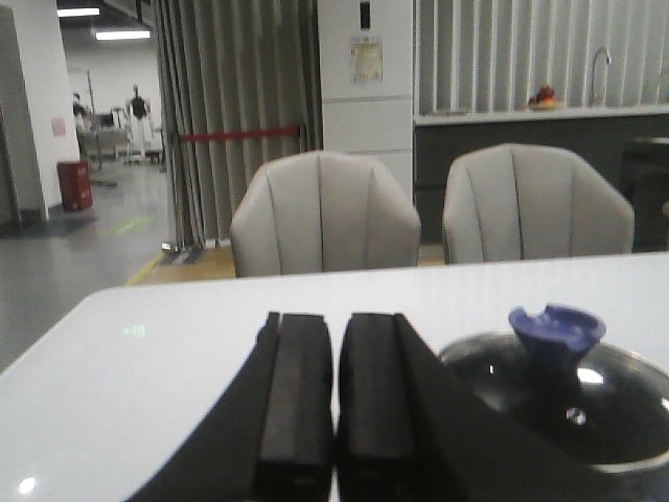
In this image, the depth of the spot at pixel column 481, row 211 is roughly 135.1 cm.
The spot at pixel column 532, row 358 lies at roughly 34.3 cm from the camera.
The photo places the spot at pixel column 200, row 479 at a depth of 6.6 cm.
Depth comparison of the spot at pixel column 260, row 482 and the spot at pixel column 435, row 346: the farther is the spot at pixel column 435, row 346.
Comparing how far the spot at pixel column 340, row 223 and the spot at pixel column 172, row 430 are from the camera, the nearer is the spot at pixel column 172, row 430.
